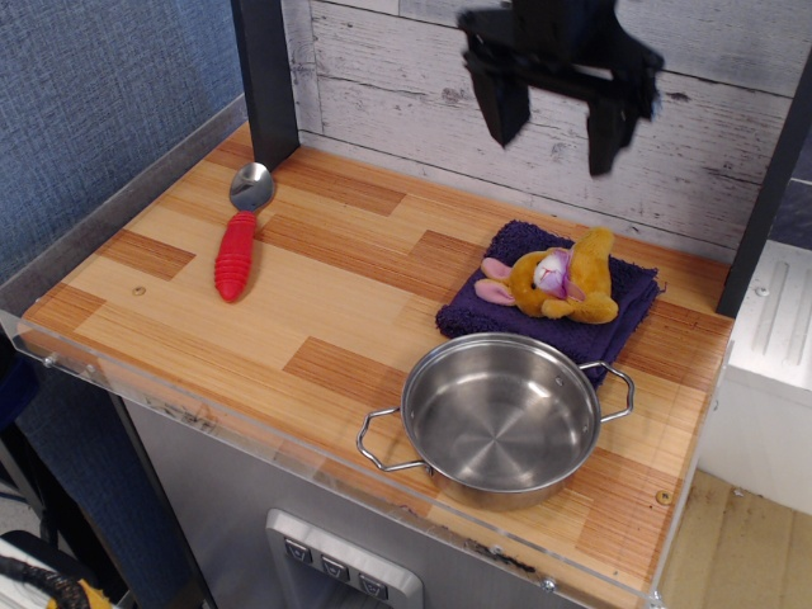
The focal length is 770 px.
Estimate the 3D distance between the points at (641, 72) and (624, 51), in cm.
1.6
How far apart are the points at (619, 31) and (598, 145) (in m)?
0.05
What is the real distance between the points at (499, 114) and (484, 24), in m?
0.05
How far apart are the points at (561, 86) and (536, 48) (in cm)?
2.6
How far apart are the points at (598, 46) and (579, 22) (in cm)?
1.5
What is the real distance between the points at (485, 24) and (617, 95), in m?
0.07
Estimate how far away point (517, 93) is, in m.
0.40
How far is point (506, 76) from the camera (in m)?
0.38
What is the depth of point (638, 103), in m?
0.34
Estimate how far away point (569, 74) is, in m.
0.36
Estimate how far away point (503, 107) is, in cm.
39.1
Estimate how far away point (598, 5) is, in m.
0.34
